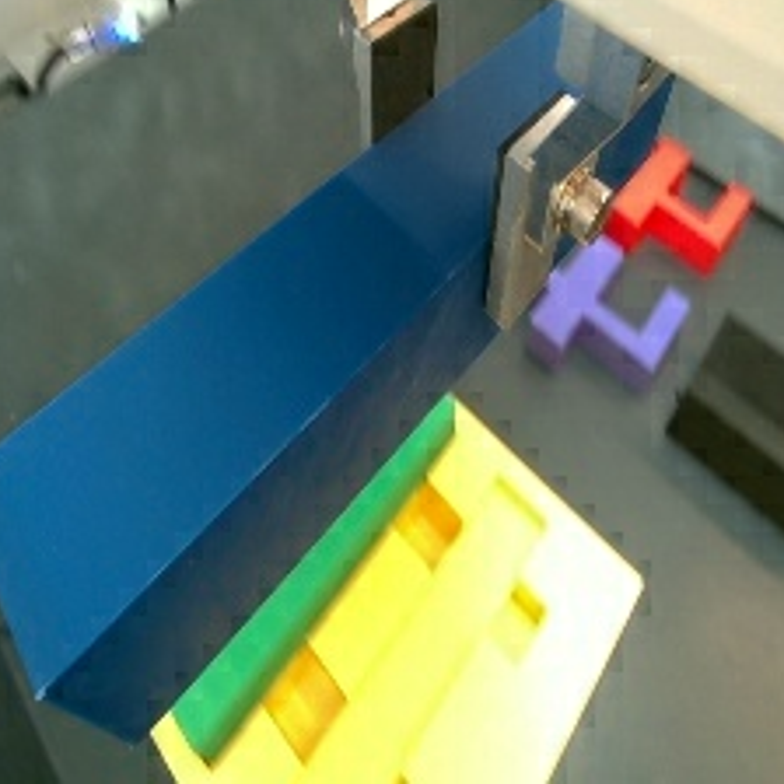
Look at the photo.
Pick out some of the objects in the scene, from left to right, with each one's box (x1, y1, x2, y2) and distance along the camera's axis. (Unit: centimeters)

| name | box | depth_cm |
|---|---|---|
| yellow plastic tray | [154, 406, 640, 784] | 31.8 |
| green bar | [172, 396, 455, 763] | 27.6 |
| purple plastic piece | [528, 238, 690, 388] | 44.8 |
| red plastic piece | [606, 136, 752, 273] | 50.8 |

